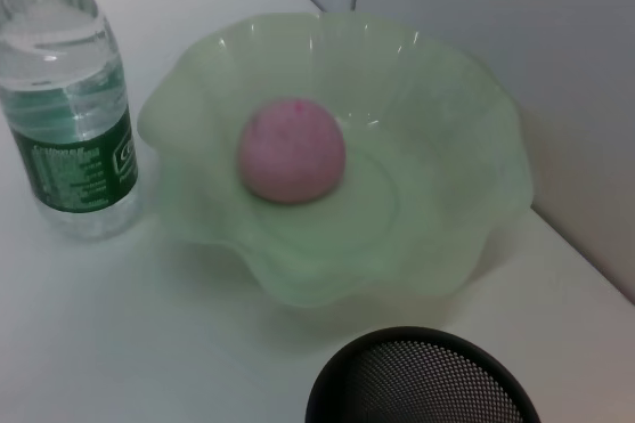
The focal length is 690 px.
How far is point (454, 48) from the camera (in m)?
0.42
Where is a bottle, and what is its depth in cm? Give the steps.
Pixel: (56, 66)
Endpoints: (5, 115), (125, 95)
Size in pixels = sqrt((125 - 5)^2 + (115 - 95)^2) = 122 px
True size ≈ 5.6 cm
Distance from the camera = focal length * true size / size in pixels = 690 * 5.6 / 122 = 31.7 cm
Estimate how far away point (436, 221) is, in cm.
40.8
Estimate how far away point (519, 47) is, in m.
0.39
